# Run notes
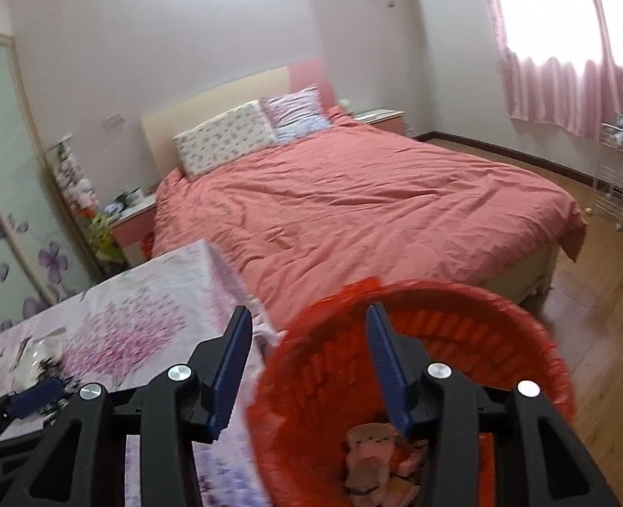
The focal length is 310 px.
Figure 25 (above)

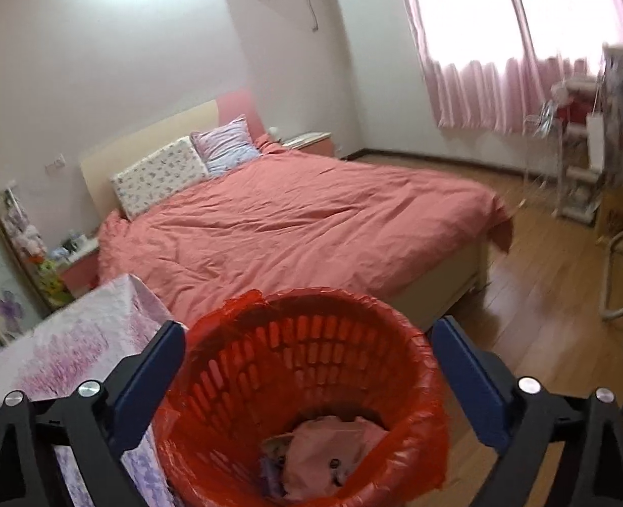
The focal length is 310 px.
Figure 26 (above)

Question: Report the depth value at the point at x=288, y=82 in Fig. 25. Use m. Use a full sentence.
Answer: The point at x=288, y=82 in Fig. 25 has a depth from the camera of 2.12 meters.

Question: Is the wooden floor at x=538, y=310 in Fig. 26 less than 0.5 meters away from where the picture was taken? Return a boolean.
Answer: false

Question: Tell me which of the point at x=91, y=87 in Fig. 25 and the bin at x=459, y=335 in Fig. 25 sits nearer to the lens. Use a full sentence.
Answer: From the camera's viewpoint, the closer of the point at x=91, y=87 in Fig. 25 and the bin at x=459, y=335 in Fig. 25 is the bin at x=459, y=335 in Fig. 25.

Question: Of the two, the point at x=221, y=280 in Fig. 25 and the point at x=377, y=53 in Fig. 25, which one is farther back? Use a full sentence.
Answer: Between the point at x=221, y=280 in Fig. 25 and the point at x=377, y=53 in Fig. 25, the one lying at greater depth is the point at x=377, y=53 in Fig. 25.

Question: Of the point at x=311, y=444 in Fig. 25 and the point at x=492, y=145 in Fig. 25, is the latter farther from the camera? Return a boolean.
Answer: true

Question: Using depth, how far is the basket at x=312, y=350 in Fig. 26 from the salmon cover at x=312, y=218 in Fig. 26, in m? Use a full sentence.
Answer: A straight line from the basket at x=312, y=350 in Fig. 26 to the salmon cover at x=312, y=218 in Fig. 26 would be 0.78 meters long.

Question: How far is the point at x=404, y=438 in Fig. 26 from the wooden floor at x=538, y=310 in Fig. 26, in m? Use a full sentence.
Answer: Taking depth into account, the point at x=404, y=438 in Fig. 26 and the wooden floor at x=538, y=310 in Fig. 26 are 1.16 meters apart.

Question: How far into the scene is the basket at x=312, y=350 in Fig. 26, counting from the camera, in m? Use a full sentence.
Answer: From the lens, the basket at x=312, y=350 in Fig. 26 is about 0.41 meters away.

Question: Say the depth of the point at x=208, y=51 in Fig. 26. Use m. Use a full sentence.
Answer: The point at x=208, y=51 in Fig. 26 sits 2.04 meters from the camera.

